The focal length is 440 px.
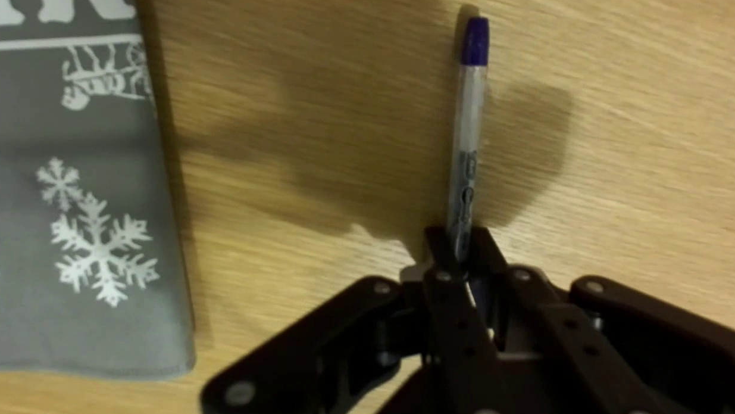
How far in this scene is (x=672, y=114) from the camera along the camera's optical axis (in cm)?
15.8

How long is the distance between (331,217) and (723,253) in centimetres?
16.6

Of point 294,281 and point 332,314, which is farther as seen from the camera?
point 294,281

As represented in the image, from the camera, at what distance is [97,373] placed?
166mm

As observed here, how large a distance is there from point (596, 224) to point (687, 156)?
41 mm

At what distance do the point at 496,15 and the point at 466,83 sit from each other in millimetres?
24

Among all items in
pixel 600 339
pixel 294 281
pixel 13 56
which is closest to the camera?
pixel 600 339

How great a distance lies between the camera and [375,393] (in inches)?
4.64

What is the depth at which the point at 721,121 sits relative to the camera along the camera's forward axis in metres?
0.16

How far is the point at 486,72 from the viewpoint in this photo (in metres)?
0.14

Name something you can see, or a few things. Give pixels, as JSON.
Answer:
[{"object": "slim purple-ended clear plastic pen", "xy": [470, 112]}]

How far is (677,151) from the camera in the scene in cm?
16.3

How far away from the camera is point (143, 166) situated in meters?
0.14

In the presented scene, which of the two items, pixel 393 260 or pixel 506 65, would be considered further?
pixel 393 260

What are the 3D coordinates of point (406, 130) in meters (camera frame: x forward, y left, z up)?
(0.154, -0.014, 0.027)

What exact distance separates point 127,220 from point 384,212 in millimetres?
88

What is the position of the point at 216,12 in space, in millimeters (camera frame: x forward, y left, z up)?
(138, 47, 61)

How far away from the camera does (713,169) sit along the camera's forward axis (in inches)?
6.57
